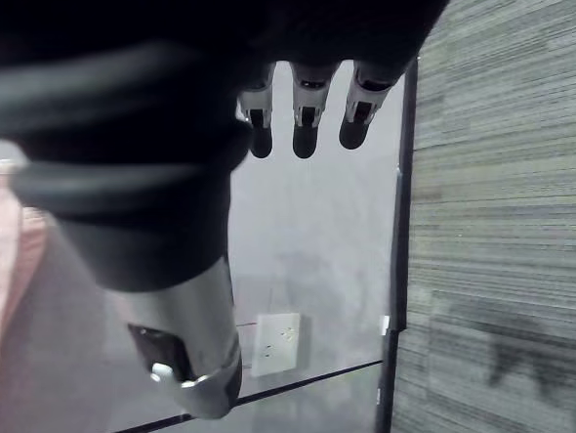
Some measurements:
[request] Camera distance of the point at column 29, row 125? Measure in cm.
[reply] 3.7 centimetres.
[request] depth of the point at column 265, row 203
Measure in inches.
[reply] 17.8 inches.
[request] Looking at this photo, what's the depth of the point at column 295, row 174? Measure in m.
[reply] 0.504 metres.
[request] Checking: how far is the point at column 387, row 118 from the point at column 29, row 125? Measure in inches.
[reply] 32.0 inches.
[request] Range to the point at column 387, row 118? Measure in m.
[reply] 0.762 metres.
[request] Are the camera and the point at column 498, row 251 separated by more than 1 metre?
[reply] Nope.
